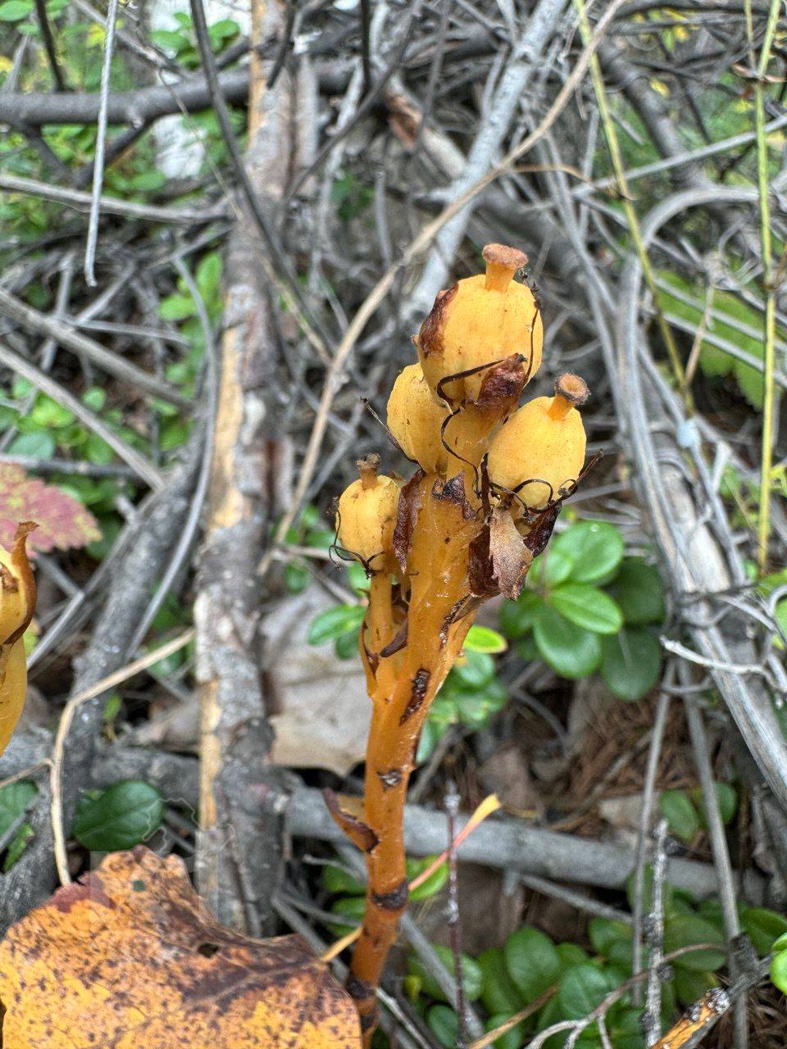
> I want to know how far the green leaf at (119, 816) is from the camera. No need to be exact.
14 cm
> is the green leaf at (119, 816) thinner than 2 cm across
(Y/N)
Y
